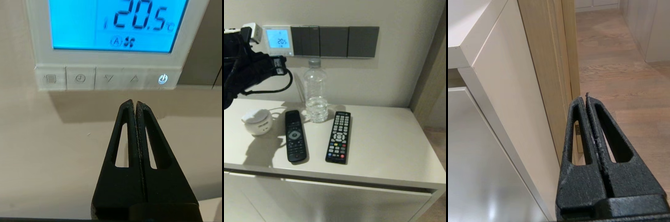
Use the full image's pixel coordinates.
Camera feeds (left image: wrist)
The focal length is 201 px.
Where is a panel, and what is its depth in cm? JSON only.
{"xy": [112, 60], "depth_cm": 10.9}
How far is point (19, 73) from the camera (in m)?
0.122
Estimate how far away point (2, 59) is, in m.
0.114
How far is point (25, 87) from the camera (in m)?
0.129
